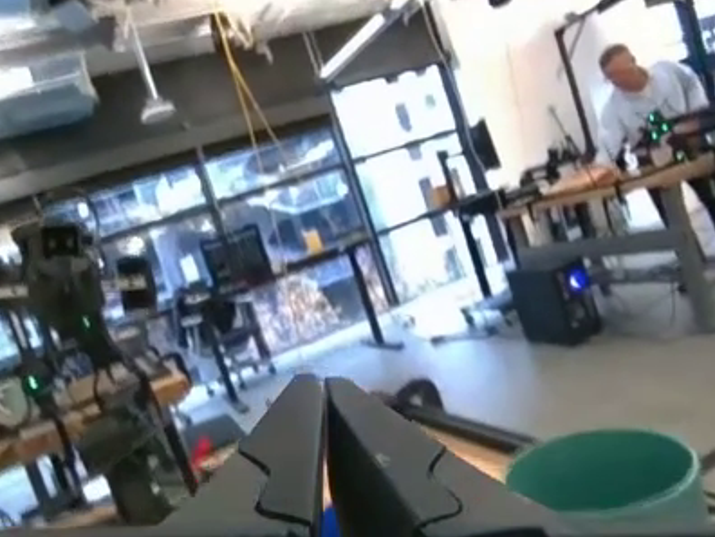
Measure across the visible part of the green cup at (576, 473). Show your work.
Real span ≈ 7.9 cm
Edge pixels: (508, 471), (701, 478)
Apparent span = sqrt((701 - 508)^2 + (478 - 471)^2) = 193 px
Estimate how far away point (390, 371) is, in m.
4.116
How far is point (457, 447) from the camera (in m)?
0.669
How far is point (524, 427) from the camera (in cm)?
263.1
